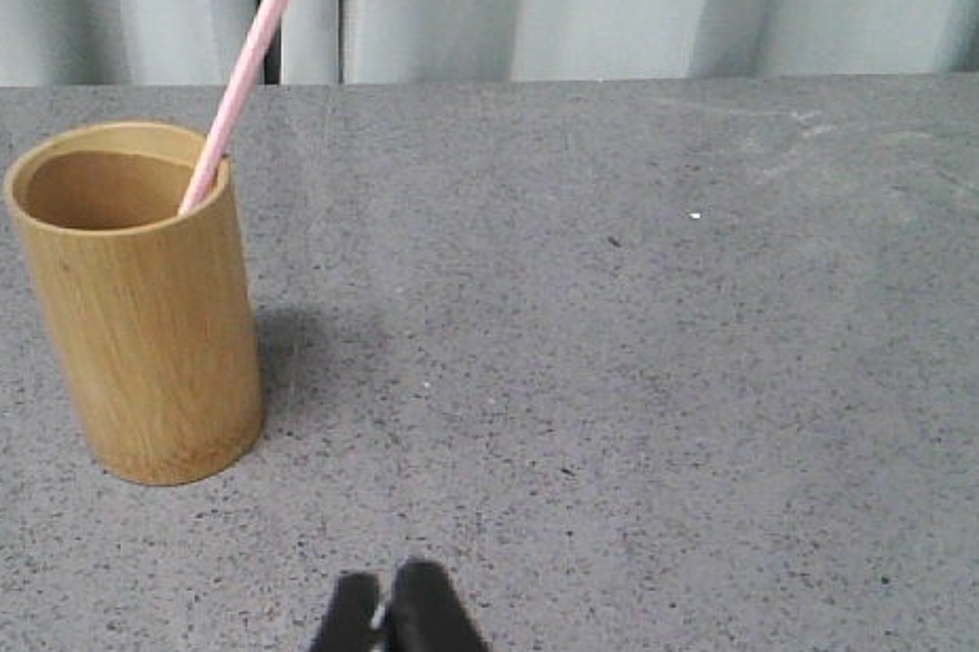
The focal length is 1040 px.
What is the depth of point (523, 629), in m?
0.385
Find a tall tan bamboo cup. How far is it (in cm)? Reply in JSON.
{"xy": [140, 282], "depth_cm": 36.5}
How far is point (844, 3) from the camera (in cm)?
70.9
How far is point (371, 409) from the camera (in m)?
0.473
